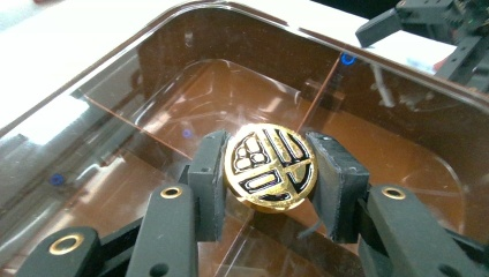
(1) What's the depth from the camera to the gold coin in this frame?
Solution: 8.9cm.
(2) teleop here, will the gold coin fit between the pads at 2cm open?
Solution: No.
